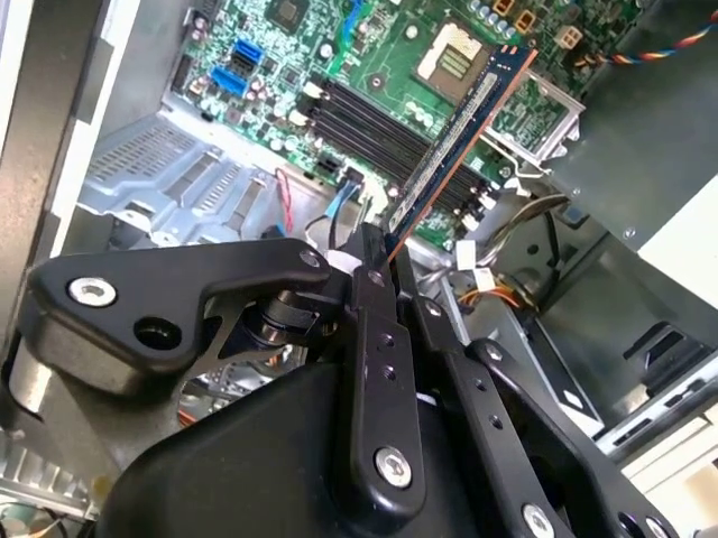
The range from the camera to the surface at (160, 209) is 222mm.
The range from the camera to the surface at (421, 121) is 314mm.
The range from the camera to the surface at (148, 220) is 207mm.
